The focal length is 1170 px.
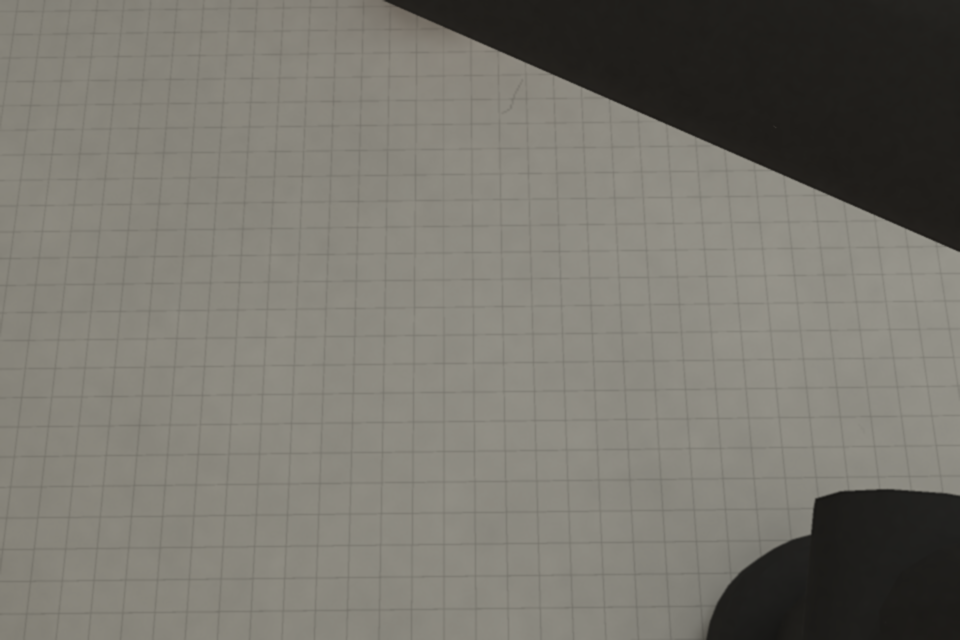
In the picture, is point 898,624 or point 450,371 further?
point 450,371

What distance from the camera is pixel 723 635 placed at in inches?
15.89

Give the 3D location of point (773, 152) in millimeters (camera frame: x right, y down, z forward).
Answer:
(39, -22, 154)

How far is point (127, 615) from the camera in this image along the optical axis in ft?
1.440

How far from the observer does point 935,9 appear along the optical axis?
0.130 meters

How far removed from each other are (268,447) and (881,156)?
13.84 inches

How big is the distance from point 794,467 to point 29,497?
0.977ft

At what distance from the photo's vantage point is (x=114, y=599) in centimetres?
44.1

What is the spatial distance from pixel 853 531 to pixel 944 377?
0.170 m

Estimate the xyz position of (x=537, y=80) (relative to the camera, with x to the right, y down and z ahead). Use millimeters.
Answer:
(25, -105, 514)

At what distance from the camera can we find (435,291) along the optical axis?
481 mm

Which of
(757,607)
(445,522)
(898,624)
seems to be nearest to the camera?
(898,624)

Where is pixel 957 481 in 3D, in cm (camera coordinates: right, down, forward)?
(18.5, 6.3, 45.3)

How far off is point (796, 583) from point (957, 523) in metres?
0.105

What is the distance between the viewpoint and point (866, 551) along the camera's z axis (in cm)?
31.8

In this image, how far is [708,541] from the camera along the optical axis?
17.57 inches

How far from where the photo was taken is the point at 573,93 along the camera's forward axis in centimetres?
51.2

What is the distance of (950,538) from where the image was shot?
1.011 feet

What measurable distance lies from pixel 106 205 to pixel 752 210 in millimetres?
273

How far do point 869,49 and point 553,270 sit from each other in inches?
13.76

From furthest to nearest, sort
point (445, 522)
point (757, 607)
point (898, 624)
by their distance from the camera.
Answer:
point (445, 522)
point (757, 607)
point (898, 624)

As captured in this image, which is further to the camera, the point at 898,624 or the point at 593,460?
the point at 593,460
